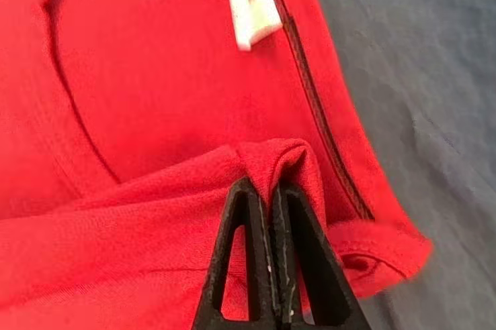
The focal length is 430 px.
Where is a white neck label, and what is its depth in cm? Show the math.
Pixel: (251, 5)
Edge pixels: (230, 7), (273, 0)
Size in pixels = √((273 − 230)² + (7 − 0)²) = 44 px
Actual size ≈ 1.4 cm
Depth = focal length × actual size ÷ size in pixels = 430 × 1.4 ÷ 44 = 13.7 cm
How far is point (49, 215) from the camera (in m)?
0.15
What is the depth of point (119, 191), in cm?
14.2
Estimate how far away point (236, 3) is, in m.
0.13
